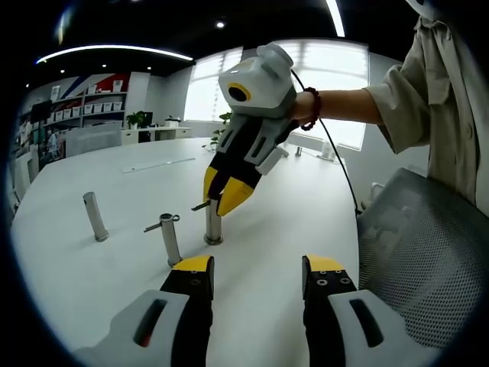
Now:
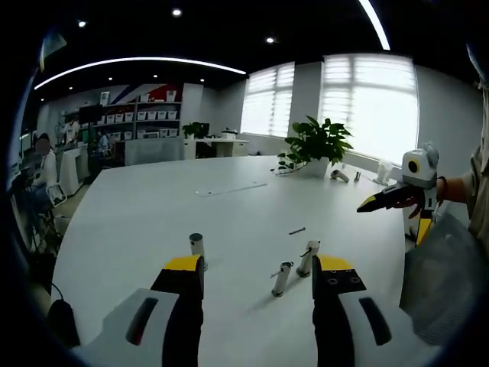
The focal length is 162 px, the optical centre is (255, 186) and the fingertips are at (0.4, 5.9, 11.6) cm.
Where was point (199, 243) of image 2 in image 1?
[92, 201]
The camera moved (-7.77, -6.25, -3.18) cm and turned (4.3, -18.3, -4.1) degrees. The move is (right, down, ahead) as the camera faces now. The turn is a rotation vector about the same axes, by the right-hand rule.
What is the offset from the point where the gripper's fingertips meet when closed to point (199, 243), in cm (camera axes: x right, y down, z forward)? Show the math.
Match in image 1: (92, 201)
Lens distortion: too large to triangulate
Depth by eye ~ 20.7 cm
Right of the camera ~ -7.8 cm
Down from the camera ~ 7.9 cm
From the fingertips = (right, down, depth) - fingertips = (-7.8, 7.9, 20.7) - (0.4, 5.9, 11.6) = (-8.2, 2.0, 9.1) cm
Would closing now pinch that exact spot? no
